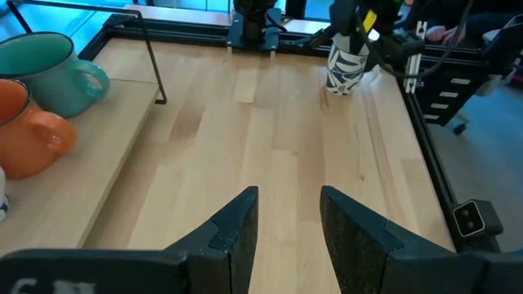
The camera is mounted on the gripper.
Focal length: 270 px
Compared with the left side of the image, does the right side show less or more of the small orange mug seen at x=37, y=133? Answer in JSON. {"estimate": "less"}
If the two vertical halves of the frame changed places, would the teal mug seen at x=68, y=82 be found to the right of the centre line? Answer in JSON. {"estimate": "yes"}
Would a small leftward step of the gripper, as seen by the wrist camera, shrink its side-to-side gap to the teal mug seen at x=68, y=82? Answer in JSON. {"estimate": "yes"}
